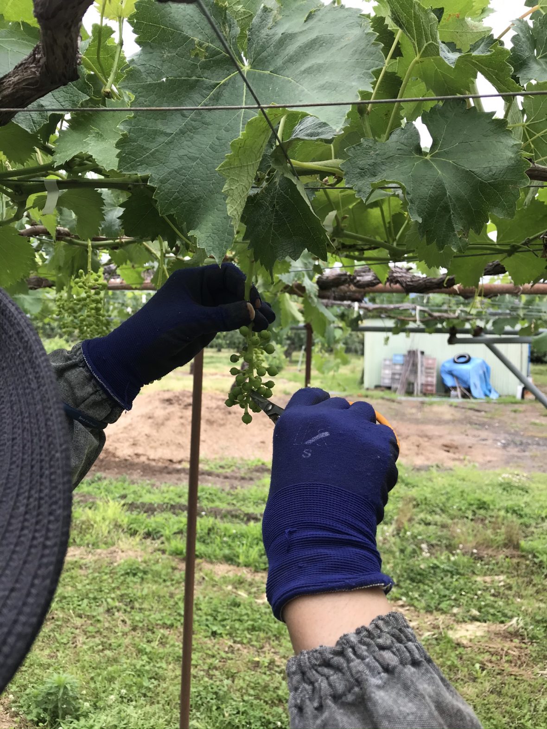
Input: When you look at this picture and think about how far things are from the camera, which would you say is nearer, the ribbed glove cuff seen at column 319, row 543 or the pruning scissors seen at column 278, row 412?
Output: The ribbed glove cuff.
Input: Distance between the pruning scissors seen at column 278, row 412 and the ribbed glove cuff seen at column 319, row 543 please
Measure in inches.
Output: 6.8 inches.
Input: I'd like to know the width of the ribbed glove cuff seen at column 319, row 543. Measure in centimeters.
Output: 8.6 centimeters.
